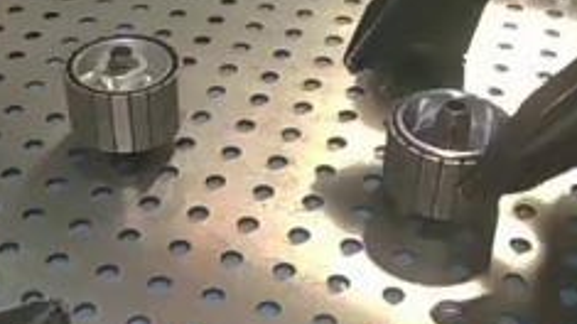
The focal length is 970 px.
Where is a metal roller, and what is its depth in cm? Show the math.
Location: (123, 77)
Edge pixels: (121, 35), (121, 153)
Apparent size = 153 - 35 = 118 px
Physical size ≈ 3.5 cm
Depth = focal length * physical size / apparent size = 970 * 3.5 / 118 = 28.8 cm
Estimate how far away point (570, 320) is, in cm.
24.3
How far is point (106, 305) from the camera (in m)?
0.247
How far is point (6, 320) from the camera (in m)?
0.095
